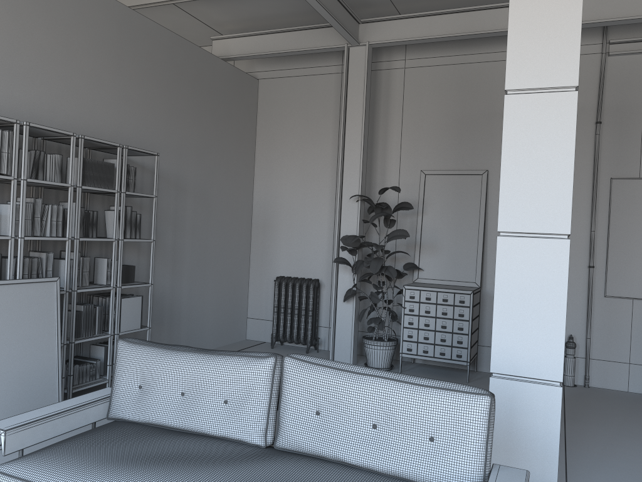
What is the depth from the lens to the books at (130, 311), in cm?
516.3
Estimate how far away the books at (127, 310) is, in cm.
518.3
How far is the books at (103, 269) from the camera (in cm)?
509.7
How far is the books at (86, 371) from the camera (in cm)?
491.6
